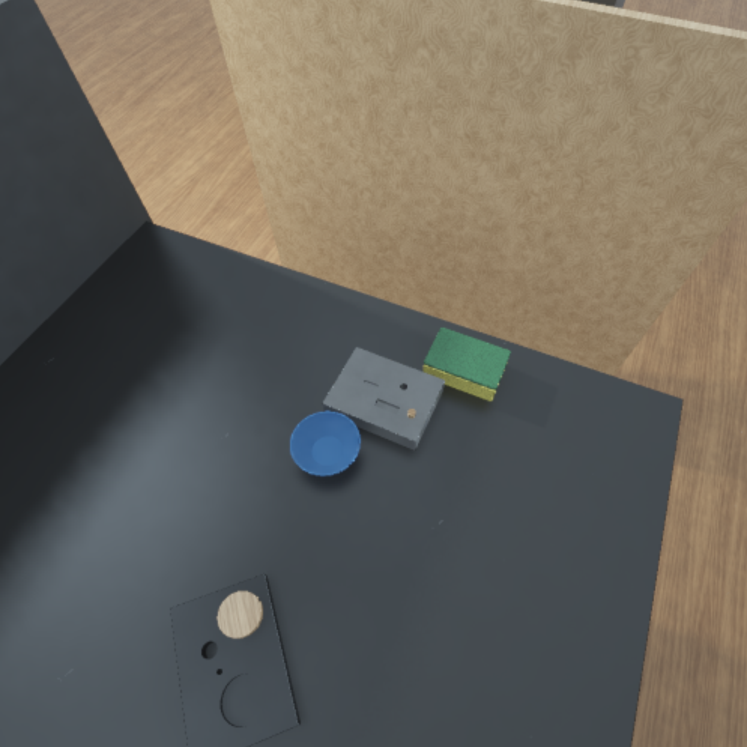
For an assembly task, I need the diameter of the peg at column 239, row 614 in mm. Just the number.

46

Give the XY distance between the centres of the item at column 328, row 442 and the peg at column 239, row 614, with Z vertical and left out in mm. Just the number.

212

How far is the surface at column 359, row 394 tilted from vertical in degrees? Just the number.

90

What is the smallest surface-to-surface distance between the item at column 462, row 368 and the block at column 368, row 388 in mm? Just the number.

9

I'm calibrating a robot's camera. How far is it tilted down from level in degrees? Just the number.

57

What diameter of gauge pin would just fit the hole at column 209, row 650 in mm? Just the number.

17

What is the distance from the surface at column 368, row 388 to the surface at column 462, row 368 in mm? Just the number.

128

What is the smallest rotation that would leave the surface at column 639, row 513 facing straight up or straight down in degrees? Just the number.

0

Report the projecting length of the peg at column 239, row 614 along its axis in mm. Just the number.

8

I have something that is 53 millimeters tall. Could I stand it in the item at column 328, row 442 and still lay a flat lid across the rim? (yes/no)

No

